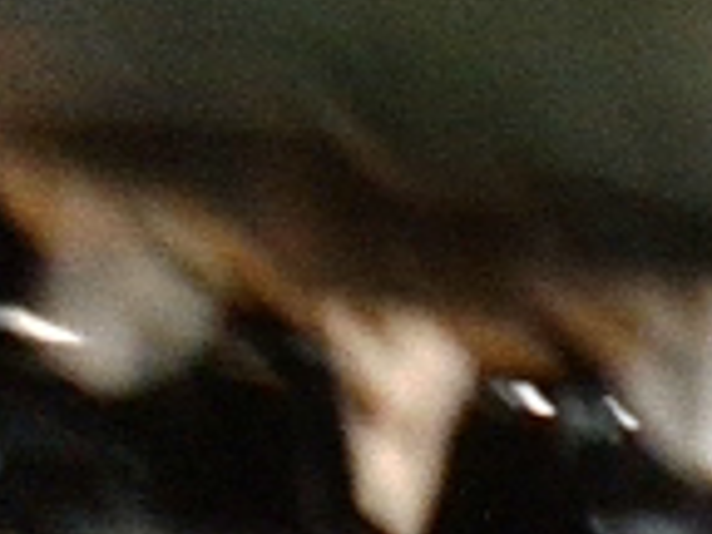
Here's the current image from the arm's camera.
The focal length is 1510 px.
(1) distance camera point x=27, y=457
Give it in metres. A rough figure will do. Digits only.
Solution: 0.11
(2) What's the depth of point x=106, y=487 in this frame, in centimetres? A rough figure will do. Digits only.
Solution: 11
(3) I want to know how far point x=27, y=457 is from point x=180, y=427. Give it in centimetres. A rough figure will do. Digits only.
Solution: 1
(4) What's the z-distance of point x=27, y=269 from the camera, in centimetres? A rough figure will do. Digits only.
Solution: 12
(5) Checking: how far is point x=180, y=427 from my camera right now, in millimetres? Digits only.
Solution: 114
